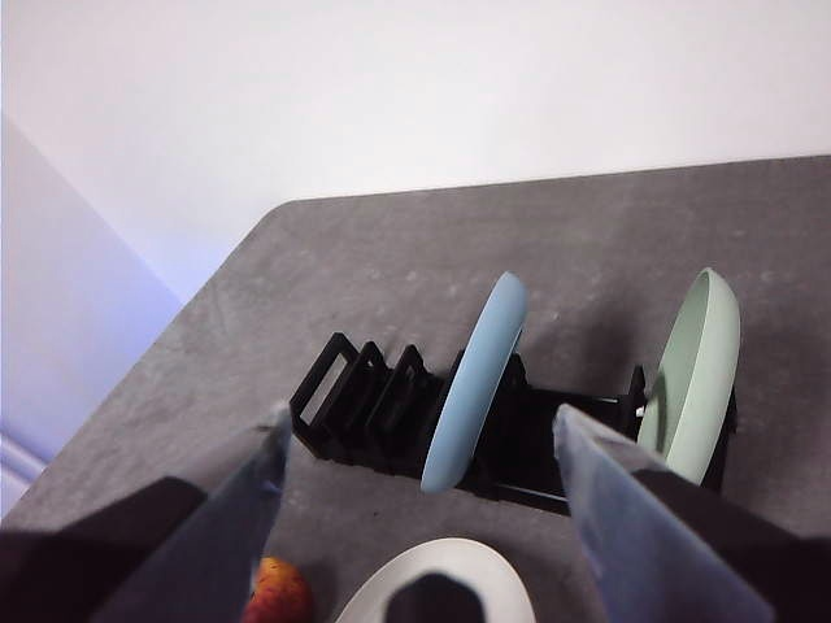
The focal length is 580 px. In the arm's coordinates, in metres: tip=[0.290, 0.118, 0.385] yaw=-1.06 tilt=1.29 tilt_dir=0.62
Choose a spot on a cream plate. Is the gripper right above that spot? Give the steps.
Cream plate: pixel (494, 567)
Going straight down, the gripper lands: below the picture
Offset right in the picture ≈ -0.061 m
Offset up in the picture ≈ 0.145 m
Picture right, in the arm's axes = (cos(yaw), sin(yaw)) = (cos(-1.06), sin(-1.06)) = (0.489, -0.872)
Picture up, in the arm's axes = (-sin(yaw), cos(yaw)) = (0.872, 0.489)
Move = offset right × picture right + offset up × picture up = -0.061 × (0.489, -0.872) + 0.145 × (0.872, 0.489) = (0.097, 0.124) m
Target = tip + move = (0.290, 0.118) + (0.097, 0.124) = (0.387, 0.242) m
Distance to move = √(0.097² + 0.124²) = 0.157 m
Lined up (within 0.02 m)? 0.157 ≥ 0.02, so no
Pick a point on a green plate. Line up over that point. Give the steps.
Green plate: pixel (695, 370)
Going straight down, the gripper lands: below the picture
Offset right in the picture ≈ 0.100 m
Offset up in the picture ≈ 0.145 m
Picture right, in the arm's axes = (cos(yaw), sin(yaw)) = (cos(-1.06), sin(-1.06)) = (0.489, -0.872)
Picture up, in the arm's axes = (-sin(yaw), cos(yaw)) = (0.872, 0.489)
Move = offset right × picture right + offset up × picture up = 0.100 × (0.489, -0.872) + 0.145 × (0.872, 0.489) = (0.175, -0.016) m
Target = tip + move = (0.290, 0.118) + (0.175, -0.016) = (0.465, 0.102) m
Distance to move = √(0.175² + (-0.016)²) = 0.176 m
Lined up before moving (within 0.02 m)? 0.176 ≥ 0.02, so no
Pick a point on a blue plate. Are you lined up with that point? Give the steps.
Blue plate: pixel (474, 377)
Going straight down, the gripper lands: below the picture
Offset right in the picture ≈ -0.028 m
Offset up in the picture ≈ 0.197 m
Picture right, in the arm's axes = (cos(yaw), sin(yaw)) = (cos(-1.06), sin(-1.06)) = (0.489, -0.872)
Picture up, in the arm's axes = (-sin(yaw), cos(yaw)) = (0.872, 0.489)
Move = offset right × picture right + offset up × picture up = -0.028 × (0.489, -0.872) + 0.197 × (0.872, 0.489) = (0.158, 0.121) m
Target = tip + move = (0.290, 0.118) + (0.158, 0.121) = (0.448, 0.239) m
Distance to move = √(0.158² + 0.121²) = 0.199 m
Lined up (within 0.02 m)? 0.199 ≥ 0.02, so no
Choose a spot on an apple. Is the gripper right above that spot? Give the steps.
Apple: pixel (275, 593)
Going straight down, the gripper lands: below the picture
Offset right in the picture ≈ -0.238 m
Offset up in the picture ≈ 0.142 m
Picture right, in the arm's axes = (cos(yaw), sin(yaw)) = (cos(-1.06), sin(-1.06)) = (0.489, -0.872)
Picture up, in the arm's axes = (-sin(yaw), cos(yaw)) = (0.872, 0.489)
Move = offset right × picture right + offset up × picture up = -0.238 × (0.489, -0.872) + 0.142 × (0.872, 0.489) = (0.007, 0.277) m
Target = tip + move = (0.290, 0.118) + (0.007, 0.277) = (0.297, 0.395) m
Distance to move = √(0.007² + 0.277²) = 0.277 m
Lined up (within 0.02 m)? 0.277 ≥ 0.02, so no
